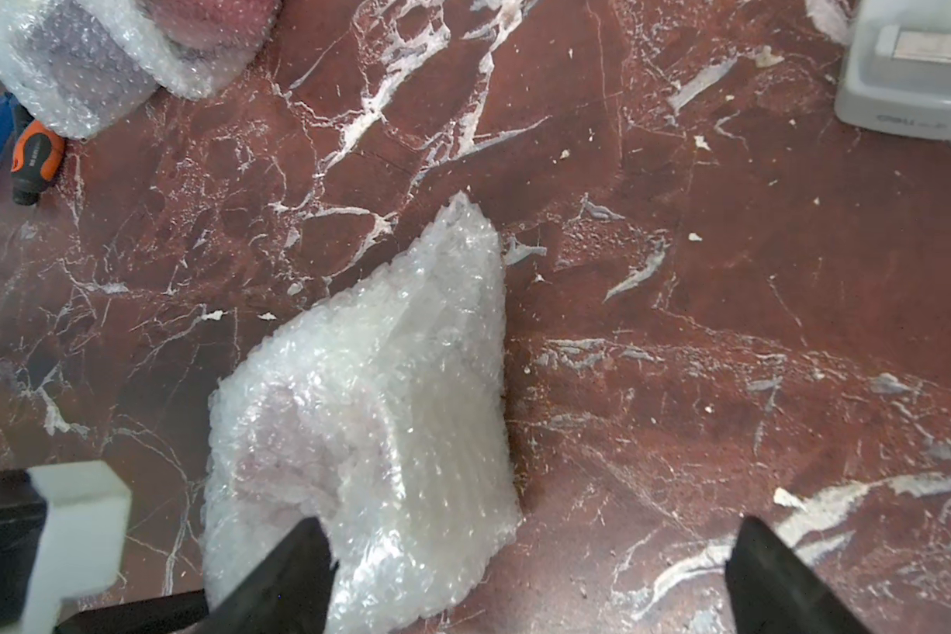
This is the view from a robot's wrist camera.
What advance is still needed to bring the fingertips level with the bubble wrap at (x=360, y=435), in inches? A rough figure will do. Approx. 3in.
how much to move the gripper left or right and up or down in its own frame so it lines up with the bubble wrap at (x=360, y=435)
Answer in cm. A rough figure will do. The alignment correction needed for the bubble wrap at (x=360, y=435) in the tool frame is 6cm to the left and 5cm down.
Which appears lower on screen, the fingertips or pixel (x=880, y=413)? The fingertips are lower in the shot.
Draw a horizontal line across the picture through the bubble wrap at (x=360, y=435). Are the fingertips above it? No.
